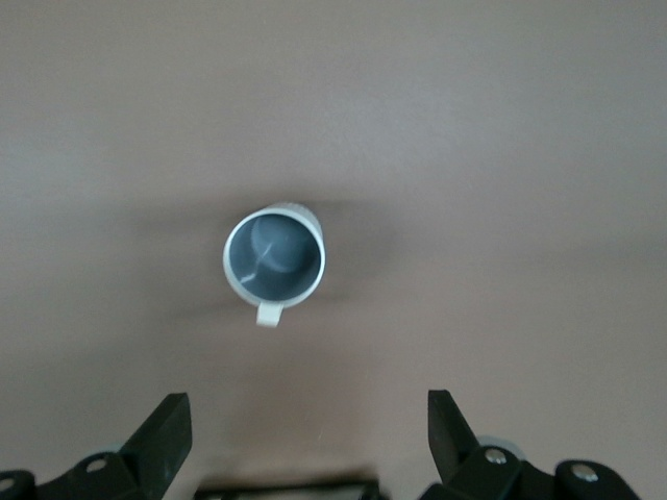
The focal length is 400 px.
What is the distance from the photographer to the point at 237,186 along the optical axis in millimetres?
411

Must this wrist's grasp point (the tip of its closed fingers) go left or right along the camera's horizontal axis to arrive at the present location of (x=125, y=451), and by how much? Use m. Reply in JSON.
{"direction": "left", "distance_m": 0.050}

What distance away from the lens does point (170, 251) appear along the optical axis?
0.424 meters

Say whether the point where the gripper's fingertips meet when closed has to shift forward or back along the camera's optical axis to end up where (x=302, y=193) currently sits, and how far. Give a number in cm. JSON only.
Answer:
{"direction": "forward", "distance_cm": 24.9}

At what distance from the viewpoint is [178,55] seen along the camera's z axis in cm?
38.6

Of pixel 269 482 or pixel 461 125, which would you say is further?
pixel 269 482

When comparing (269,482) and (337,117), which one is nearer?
(337,117)

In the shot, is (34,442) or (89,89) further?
(34,442)

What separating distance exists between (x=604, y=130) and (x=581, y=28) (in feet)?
0.329

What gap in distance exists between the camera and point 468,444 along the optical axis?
114 millimetres

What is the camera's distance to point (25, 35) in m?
0.382

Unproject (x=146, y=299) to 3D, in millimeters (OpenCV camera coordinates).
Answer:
(-205, 52, 434)

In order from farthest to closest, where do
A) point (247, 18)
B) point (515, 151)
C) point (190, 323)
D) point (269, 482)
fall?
1. point (269, 482)
2. point (190, 323)
3. point (515, 151)
4. point (247, 18)

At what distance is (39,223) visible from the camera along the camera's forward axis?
418 millimetres

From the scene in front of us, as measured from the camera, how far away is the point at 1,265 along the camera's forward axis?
1.400ft

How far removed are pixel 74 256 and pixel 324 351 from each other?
0.286m

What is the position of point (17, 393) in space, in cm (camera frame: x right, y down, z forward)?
(-36.3, 16.2, 45.5)

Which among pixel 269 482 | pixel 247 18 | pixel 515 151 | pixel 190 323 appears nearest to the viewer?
pixel 247 18

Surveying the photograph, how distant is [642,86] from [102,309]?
600 millimetres

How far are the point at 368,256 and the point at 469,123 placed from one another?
167 millimetres

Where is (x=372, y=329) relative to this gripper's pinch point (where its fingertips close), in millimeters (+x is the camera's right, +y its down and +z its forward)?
(51, 26, 277)

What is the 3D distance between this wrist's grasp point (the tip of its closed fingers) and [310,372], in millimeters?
297

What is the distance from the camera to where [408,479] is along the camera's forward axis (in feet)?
1.562

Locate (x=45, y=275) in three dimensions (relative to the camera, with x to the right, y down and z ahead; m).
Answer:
(-0.312, 0.026, 0.429)

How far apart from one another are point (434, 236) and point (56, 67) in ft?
1.341

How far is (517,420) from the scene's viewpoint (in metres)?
0.461
